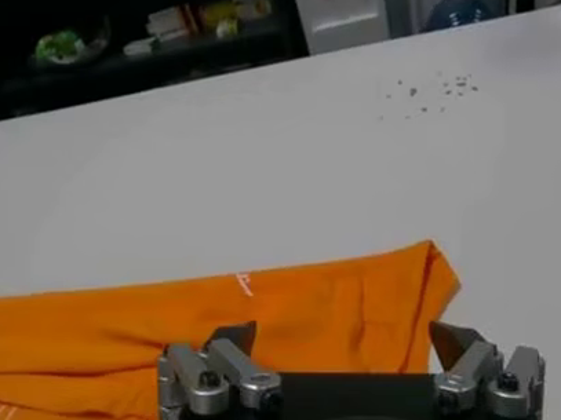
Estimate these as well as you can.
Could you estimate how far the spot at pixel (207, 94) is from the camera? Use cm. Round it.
roughly 69 cm
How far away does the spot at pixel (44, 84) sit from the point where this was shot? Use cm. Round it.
roughly 200 cm
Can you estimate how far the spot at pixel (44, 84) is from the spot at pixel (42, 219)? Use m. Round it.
roughly 1.67 m
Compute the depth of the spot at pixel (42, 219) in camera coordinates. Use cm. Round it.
roughly 58 cm
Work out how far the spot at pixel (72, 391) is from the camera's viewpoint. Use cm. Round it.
roughly 36 cm
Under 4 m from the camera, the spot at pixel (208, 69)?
yes
